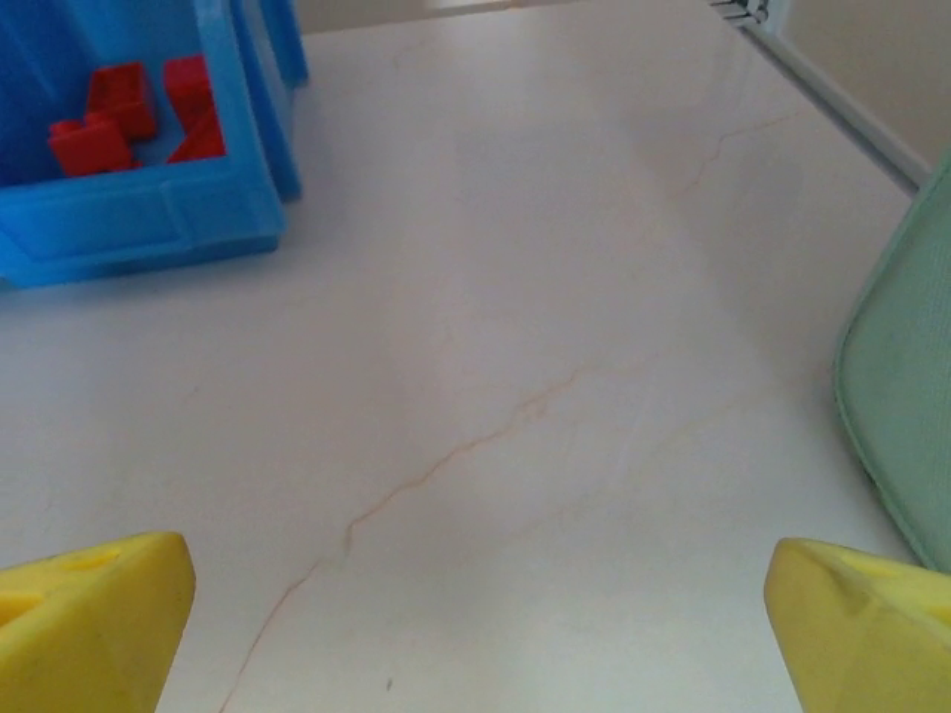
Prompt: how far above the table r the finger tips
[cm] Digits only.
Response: 8.5

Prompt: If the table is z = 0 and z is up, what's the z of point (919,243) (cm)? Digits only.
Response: 6.4

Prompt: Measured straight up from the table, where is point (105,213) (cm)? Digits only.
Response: 4.4

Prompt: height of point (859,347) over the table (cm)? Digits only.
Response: 2.6

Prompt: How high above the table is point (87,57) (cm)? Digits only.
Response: 3.0

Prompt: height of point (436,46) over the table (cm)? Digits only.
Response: 0.0

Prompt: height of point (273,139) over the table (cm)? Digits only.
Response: 3.7

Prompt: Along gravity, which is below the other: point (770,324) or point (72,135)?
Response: point (770,324)

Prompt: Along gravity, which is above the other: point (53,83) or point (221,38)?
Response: point (221,38)

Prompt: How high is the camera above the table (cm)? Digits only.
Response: 17.8

